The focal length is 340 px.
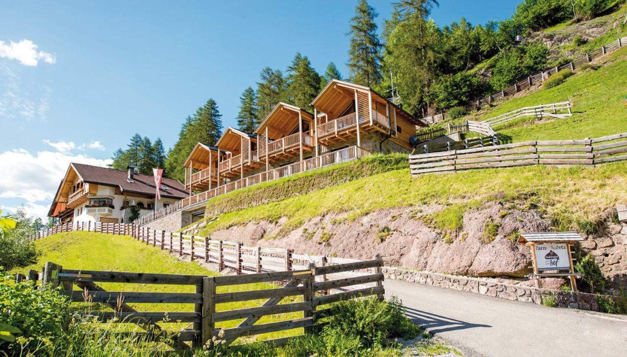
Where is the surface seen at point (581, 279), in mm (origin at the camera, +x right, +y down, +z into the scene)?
(7831, 2946, 9867)

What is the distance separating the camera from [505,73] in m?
48.0

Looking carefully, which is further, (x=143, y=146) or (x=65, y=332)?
(x=143, y=146)

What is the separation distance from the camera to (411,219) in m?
14.3

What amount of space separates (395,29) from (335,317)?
64725 millimetres

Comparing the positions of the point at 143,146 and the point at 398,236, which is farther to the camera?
the point at 143,146

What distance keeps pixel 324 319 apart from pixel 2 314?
5171 mm

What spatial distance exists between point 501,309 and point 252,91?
57460 mm

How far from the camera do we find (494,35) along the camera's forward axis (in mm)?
63094

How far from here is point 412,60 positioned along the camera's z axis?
156 ft

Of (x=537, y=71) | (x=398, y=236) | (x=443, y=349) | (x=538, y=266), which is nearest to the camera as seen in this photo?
(x=443, y=349)

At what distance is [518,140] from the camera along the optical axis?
25.2 meters

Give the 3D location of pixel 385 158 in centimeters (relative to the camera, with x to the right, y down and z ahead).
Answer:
(454, -126, 2123)

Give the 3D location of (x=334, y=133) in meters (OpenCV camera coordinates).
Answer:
(1.68, -3.59, 27.22)

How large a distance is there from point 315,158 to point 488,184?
1343 cm

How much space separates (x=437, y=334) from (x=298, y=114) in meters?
27.1

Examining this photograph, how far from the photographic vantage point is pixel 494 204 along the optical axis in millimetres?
12547

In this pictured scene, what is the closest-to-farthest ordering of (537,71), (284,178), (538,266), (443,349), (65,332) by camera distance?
1. (65,332)
2. (443,349)
3. (538,266)
4. (284,178)
5. (537,71)

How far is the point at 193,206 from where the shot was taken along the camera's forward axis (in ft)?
108

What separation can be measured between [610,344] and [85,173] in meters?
50.0

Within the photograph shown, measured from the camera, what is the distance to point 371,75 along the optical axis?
156 ft

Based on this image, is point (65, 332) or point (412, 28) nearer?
point (65, 332)

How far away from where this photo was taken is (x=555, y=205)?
11.5 metres
